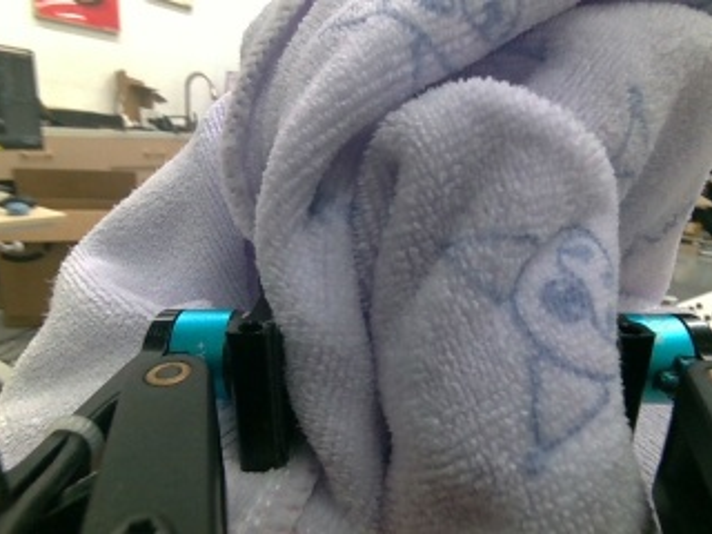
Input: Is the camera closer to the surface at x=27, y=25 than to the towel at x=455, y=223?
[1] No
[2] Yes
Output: 1
